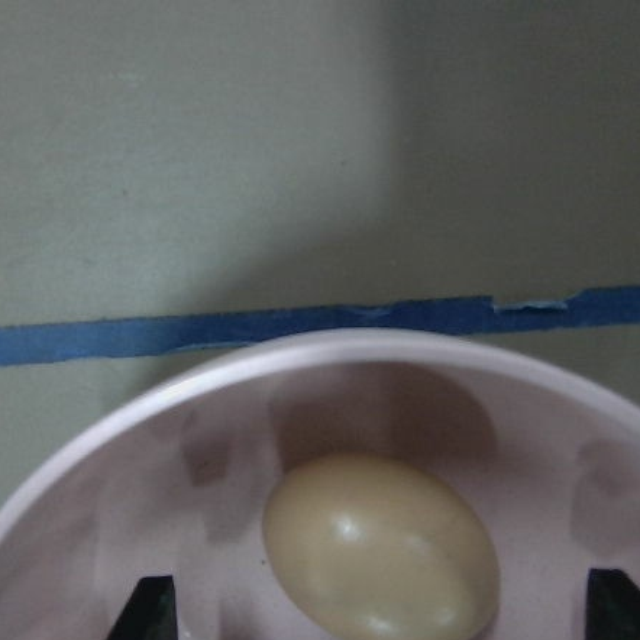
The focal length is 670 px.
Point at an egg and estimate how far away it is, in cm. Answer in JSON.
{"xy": [381, 553], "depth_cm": 14.6}
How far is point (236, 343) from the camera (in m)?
0.168
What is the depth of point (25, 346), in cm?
16.8
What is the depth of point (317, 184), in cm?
15.9
